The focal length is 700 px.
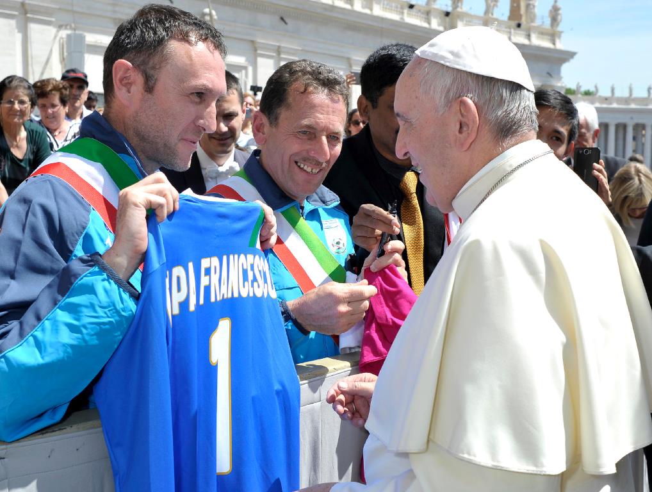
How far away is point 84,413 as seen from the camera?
2.10 m

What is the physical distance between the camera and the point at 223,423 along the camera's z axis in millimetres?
2164

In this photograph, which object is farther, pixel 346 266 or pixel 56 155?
pixel 346 266

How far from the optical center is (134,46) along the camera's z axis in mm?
2506

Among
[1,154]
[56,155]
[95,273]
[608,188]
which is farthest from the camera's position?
[1,154]

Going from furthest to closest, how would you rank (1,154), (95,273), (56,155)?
(1,154) > (56,155) > (95,273)

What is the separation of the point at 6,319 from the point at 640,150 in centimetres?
6735

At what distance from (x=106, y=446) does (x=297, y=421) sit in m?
0.64

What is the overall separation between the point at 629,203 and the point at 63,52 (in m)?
20.6

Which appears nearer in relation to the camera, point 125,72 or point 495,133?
point 495,133

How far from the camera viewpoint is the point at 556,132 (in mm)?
4609

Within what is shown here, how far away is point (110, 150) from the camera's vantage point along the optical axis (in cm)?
238

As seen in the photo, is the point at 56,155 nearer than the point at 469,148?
No

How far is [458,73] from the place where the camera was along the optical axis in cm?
193

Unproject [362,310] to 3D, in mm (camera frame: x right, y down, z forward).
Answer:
(137, 243, 2662)

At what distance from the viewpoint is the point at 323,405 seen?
271 cm

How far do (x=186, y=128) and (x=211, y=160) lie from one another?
2.73 m

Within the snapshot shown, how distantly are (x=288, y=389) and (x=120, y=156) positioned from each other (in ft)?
3.18

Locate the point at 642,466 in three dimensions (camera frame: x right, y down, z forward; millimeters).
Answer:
(876, 609, 1950)

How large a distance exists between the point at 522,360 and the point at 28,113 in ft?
20.6

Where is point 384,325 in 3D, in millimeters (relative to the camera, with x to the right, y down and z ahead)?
(235, 317, 2828)

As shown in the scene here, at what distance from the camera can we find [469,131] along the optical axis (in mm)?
1923

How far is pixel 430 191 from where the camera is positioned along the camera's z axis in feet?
6.92
